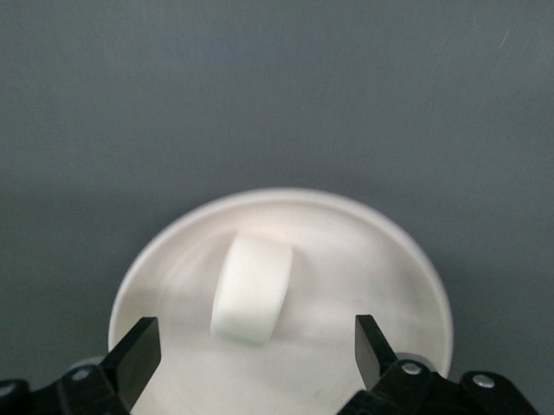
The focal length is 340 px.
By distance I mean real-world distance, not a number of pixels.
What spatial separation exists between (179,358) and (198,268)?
64 mm

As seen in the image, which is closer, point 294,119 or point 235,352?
point 294,119

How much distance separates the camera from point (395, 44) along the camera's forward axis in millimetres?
183

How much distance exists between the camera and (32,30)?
179 mm

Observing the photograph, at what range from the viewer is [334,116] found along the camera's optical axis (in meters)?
0.192

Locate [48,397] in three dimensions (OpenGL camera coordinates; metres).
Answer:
(-0.072, -0.058, -0.103)

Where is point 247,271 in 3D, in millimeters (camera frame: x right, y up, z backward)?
(-18, -33, -187)

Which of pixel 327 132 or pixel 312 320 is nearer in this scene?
pixel 327 132

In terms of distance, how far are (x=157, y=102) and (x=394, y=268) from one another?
16.6cm

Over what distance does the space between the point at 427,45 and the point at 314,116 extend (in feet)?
0.237

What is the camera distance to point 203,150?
196 millimetres

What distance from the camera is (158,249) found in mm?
185

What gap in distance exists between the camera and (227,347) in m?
0.219

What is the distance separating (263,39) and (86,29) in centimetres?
9.6

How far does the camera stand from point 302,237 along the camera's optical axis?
19.9cm

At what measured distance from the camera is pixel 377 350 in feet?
0.390

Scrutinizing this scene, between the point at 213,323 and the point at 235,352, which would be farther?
the point at 235,352
